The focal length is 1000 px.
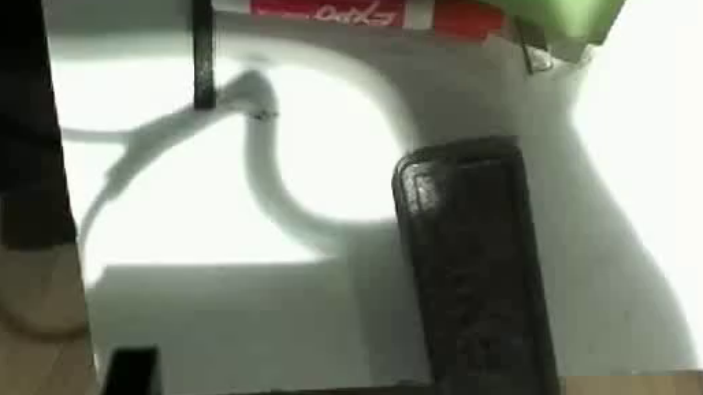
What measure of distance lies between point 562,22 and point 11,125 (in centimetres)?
27.8

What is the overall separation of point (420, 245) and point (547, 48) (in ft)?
0.32

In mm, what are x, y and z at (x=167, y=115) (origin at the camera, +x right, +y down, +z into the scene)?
(-84, -37, 456)

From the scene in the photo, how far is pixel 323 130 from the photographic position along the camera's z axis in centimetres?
44.8

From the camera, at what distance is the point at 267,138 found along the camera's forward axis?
45.1cm

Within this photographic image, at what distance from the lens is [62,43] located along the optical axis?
457 millimetres

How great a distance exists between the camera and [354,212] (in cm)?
45.2

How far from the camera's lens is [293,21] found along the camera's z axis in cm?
44.2

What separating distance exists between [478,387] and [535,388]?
25 millimetres

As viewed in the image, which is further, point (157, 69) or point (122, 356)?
point (157, 69)

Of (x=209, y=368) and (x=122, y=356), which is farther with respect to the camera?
(x=209, y=368)

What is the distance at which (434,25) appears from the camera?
433 millimetres

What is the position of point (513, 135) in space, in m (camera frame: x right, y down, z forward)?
(0.068, -0.025, 0.438)

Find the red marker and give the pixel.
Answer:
(343, 4)

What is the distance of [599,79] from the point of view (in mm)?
430

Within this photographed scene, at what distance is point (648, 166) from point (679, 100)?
0.093ft

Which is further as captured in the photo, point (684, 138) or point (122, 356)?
point (684, 138)

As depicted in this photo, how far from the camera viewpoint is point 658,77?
42.6 centimetres
